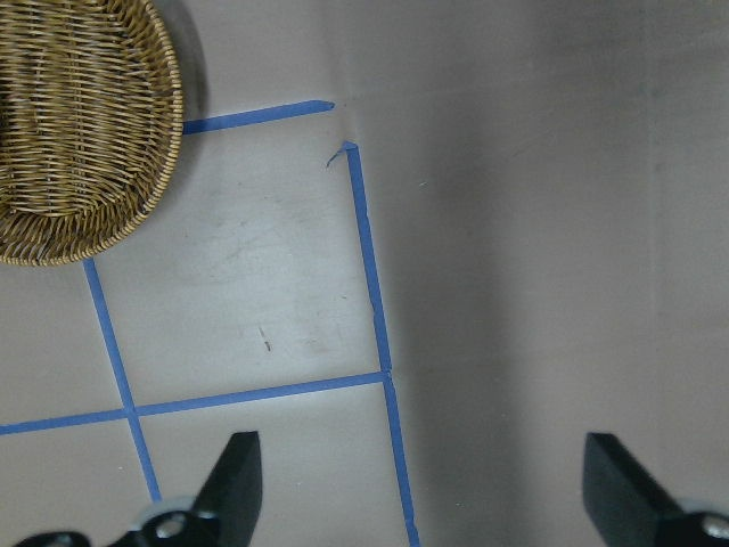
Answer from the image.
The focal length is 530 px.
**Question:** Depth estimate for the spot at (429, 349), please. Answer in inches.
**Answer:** The camera's distance to the spot at (429, 349) comes out to 18.7in.

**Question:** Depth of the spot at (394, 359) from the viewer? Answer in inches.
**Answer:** The camera sees the spot at (394, 359) at a depth of 18.7in.

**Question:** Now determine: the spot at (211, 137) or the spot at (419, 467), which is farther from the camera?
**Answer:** Comparing the spot at (419, 467) and the spot at (211, 137), the more distant object is the spot at (419, 467).

